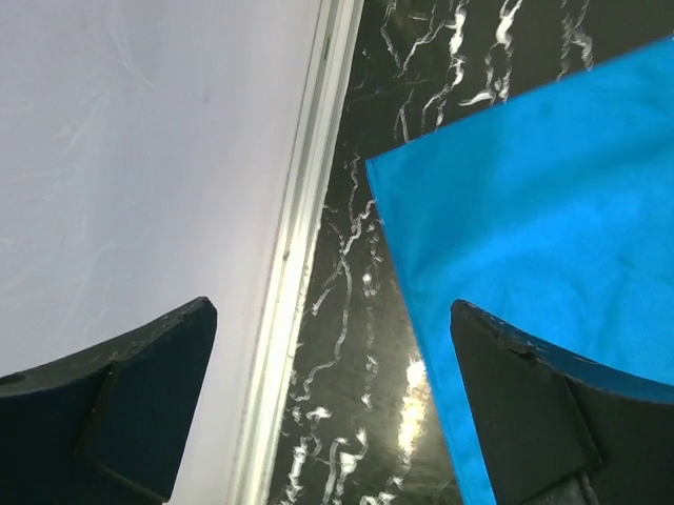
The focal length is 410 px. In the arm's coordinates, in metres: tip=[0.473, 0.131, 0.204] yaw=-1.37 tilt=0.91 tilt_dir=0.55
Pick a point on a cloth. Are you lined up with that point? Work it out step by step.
Cloth: at (530, 210)
Where the gripper would land if it went straight down: (430, 276)
Error right in the image ≈ 0.070 m
Error up in the image ≈ 0.050 m
Image right, in the arm's axes = (cos(yaw), sin(yaw)) = (cos(-1.37), sin(-1.37)) = (0.199, -0.980)
Image up, in the arm's axes = (-sin(yaw), cos(yaw)) = (0.980, 0.199)
Move = error right × image right + error up × image up = 0.070 × (0.199, -0.980) + 0.050 × (0.980, 0.199) = (0.063, -0.059) m
Target = tip + move = (0.473, 0.131) + (0.063, -0.059) = (0.536, 0.072) m
Distance to move = √(0.063² + (-0.059)²) = 0.086 m
Lined up (within 0.02 m)? 0.086 ≥ 0.02, so no
